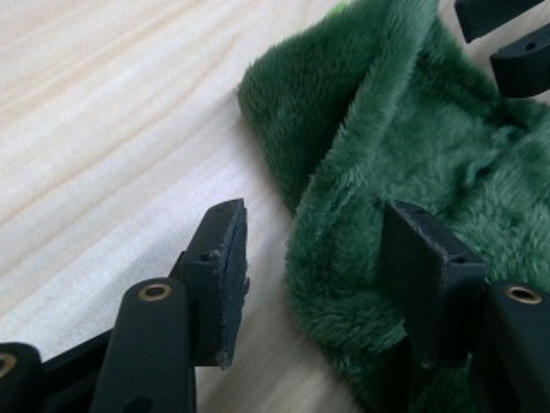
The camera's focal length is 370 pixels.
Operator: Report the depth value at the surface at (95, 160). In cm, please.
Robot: 14 centimeters
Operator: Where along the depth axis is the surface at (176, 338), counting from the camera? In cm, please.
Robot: 6 centimeters
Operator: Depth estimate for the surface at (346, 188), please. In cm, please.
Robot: 10 centimeters
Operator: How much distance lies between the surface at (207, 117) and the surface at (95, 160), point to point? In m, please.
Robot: 0.04 meters
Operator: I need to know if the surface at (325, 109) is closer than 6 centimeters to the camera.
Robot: nope
